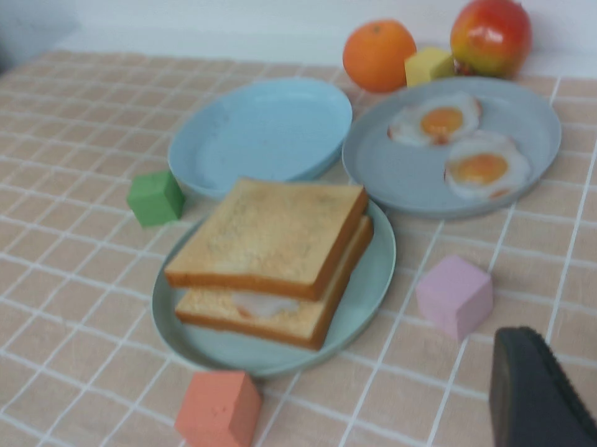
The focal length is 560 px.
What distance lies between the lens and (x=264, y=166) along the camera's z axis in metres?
0.55

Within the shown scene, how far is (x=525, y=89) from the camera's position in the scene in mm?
499

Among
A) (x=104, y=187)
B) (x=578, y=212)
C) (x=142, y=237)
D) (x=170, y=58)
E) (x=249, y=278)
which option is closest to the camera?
(x=249, y=278)

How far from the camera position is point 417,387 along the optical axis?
1.128 feet

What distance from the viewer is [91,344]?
443 millimetres

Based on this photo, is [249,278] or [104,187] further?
[104,187]

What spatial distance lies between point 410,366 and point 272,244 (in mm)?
127

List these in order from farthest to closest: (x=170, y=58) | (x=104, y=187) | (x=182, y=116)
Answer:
(x=170, y=58) > (x=182, y=116) > (x=104, y=187)

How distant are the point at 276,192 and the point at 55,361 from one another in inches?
8.16

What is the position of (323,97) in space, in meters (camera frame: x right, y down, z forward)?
(0.026, -0.133, 0.599)

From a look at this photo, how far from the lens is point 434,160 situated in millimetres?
491

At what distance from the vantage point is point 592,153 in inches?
17.73

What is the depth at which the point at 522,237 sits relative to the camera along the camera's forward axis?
0.41 meters

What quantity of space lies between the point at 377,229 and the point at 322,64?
0.989 feet

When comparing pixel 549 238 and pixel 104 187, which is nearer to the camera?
pixel 549 238

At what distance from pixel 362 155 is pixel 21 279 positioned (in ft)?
1.06

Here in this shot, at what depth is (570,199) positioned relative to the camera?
1.383 feet

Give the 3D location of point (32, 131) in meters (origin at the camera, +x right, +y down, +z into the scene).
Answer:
(-0.321, -0.112, 0.723)

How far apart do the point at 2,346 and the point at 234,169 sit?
246 mm

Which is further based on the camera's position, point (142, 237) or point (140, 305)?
point (142, 237)

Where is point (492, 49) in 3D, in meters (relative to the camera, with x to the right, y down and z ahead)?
(0.180, -0.162, 0.514)

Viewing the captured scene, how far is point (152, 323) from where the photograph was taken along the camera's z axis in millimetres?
442

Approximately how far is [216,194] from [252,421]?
0.753 feet
